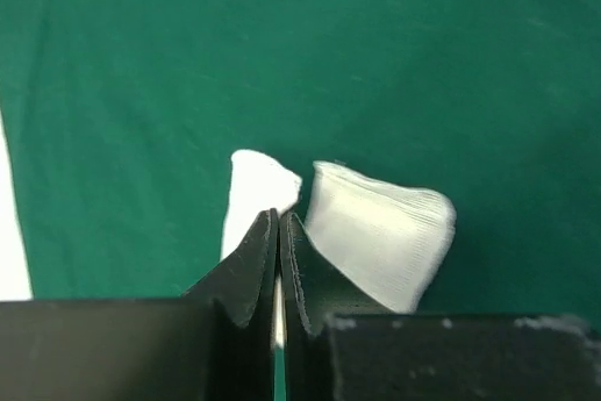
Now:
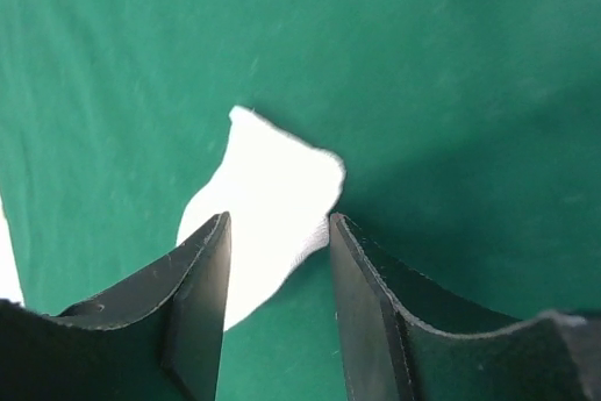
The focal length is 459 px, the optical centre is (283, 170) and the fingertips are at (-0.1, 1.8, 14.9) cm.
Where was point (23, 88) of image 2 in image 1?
[69, 193]
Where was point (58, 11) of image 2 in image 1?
[112, 108]
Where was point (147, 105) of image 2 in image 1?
[212, 181]
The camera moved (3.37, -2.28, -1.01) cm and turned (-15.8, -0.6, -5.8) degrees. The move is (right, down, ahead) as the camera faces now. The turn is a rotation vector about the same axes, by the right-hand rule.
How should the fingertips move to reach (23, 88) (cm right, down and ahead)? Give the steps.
Match in image 1: (69, 193)
Lens distortion: small
Corrected for the turn = (69, 193) rotated by (15.8, 0.6, 5.8) degrees = (74, 43)
Shift in x = 74 - 23 = 51 px
Pixels from centre = 74 - 283 = -209 px
Depth = (focal length * move right - pixels from centre * move ahead) / shift = (459 * 3.37 - (-209) * (-1.01)) / 51 = (1546.83 - 211.09) / 51 = 1335.74 / 51 = 26.2 cm
Right of the camera ~ -15.0 cm
Down from the camera ~ -4.7 cm
From the fingertips = (right, down, depth) - fingertips = (-15.0, -4.7, 26.2) - (-0.1, 1.8, 14.9) = (-14.9, -6.5, 11.3) cm
If I closed now, would that point be between the fingertips? no
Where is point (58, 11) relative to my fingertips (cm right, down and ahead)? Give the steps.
Match in image 1: (112, 108)
Lens distortion: small
Corrected for the turn = (112, 108) rotated by (15.8, 0.6, 5.8) degrees = (118, -48)
Shift in x = 118 - 58 = 60 px
Pixels from centre = 118 - 283 = -165 px
Depth = (focal length * move right - pixels from centre * move ahead) / shift = (459 * 3.37 - (-165) * (-1.01)) / 60 = (1546.83 - 166.65) / 60 = 1380.18 / 60 = 23.0 cm
Right of the camera ~ -11.4 cm
Down from the camera ~ -8.1 cm
From the fingertips = (right, down, depth) - fingertips = (-11.4, -8.1, 23.0) - (-0.1, 1.8, 14.9) = (-11.3, -9.9, 8.1) cm
If I closed now, would that point be between the fingertips? no
